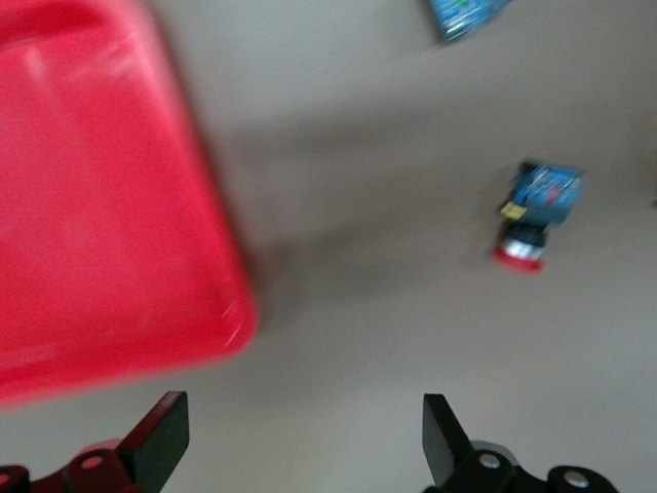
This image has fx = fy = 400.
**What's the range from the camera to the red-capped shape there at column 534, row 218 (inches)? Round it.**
About 11 in

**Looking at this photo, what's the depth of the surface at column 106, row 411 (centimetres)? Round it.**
About 37 cm

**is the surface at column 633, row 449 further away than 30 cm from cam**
Yes

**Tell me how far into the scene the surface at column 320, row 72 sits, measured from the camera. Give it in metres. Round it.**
About 0.26 m

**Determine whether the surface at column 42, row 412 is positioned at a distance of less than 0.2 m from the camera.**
No

